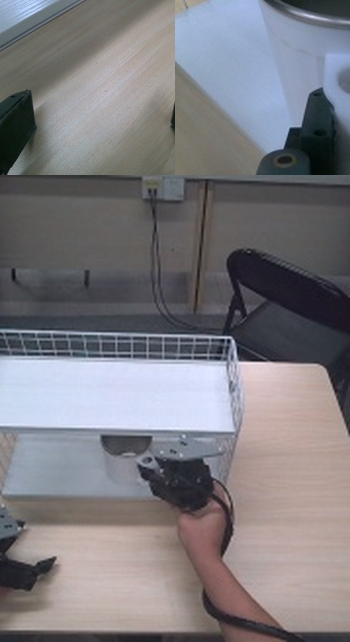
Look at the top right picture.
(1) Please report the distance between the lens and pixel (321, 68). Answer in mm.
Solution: 89 mm
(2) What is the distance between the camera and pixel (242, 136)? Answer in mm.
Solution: 222 mm
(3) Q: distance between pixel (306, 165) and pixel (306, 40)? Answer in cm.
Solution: 3.5 cm
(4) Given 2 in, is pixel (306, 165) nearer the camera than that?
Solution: No
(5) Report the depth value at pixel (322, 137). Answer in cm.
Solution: 6.8 cm
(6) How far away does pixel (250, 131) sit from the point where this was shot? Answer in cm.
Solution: 20.4 cm
